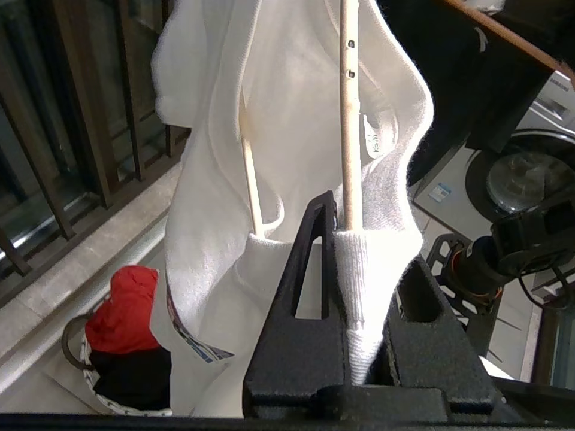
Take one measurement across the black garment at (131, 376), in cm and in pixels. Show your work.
Real size: about 11.5 cm
Edge pixels: (130, 353), (133, 407)
Size in pixels = sqrt((133 - 130)^2 + (407 - 353)^2) = 54 px
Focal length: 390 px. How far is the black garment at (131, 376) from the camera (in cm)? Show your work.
Depth = focal length * real size / size in pixels = 390 * 11.5 / 54 = 83.1 cm
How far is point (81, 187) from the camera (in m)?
0.984
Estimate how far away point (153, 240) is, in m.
1.156
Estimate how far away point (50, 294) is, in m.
0.891
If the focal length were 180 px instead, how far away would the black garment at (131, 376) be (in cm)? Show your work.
Depth = focal length * real size / size in pixels = 180 * 11.5 / 54 = 38.3 cm
